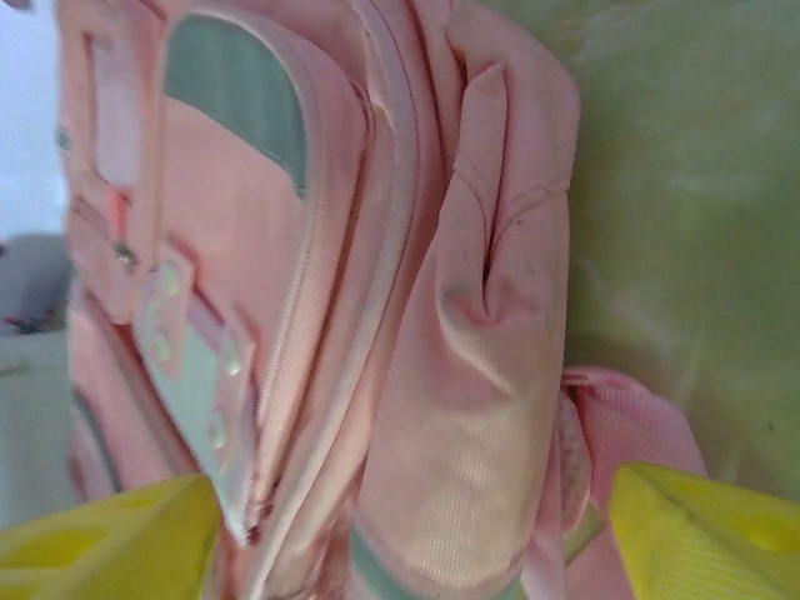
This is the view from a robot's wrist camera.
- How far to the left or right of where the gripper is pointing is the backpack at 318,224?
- 2.3cm left.
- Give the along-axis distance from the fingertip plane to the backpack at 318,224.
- About 4.8cm.
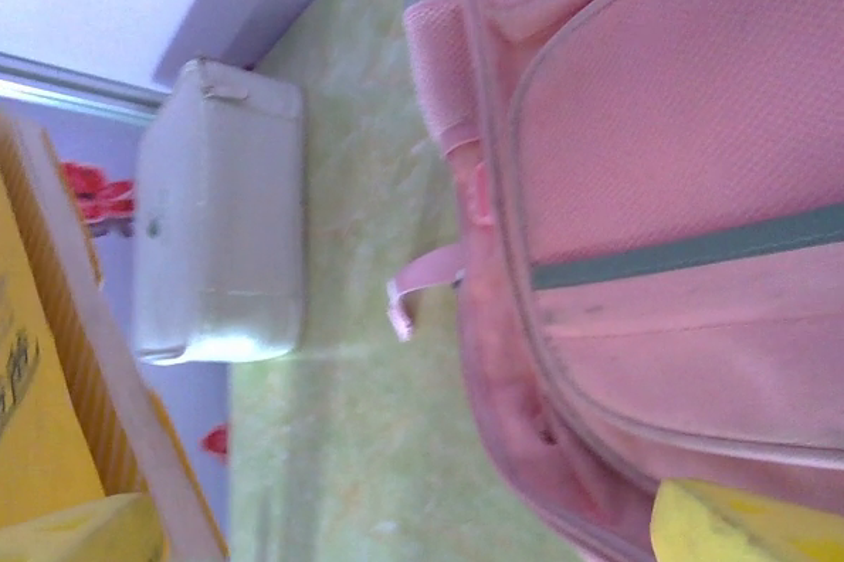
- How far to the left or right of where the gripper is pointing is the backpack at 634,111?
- 7.5cm right.
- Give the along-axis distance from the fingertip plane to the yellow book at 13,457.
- About 4.3cm.
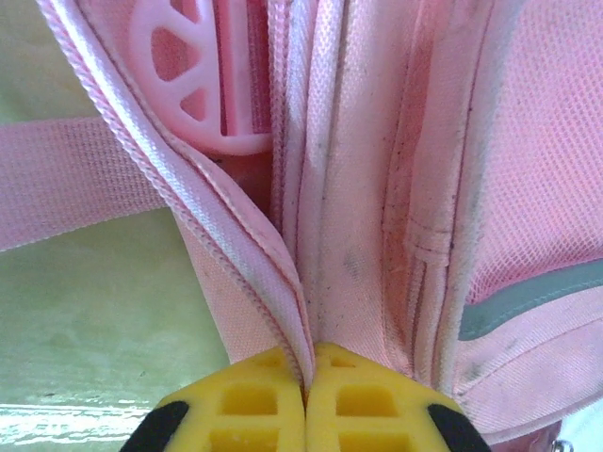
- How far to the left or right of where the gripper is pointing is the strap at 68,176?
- 5.5cm left.
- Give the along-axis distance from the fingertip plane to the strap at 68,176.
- About 1.0cm.
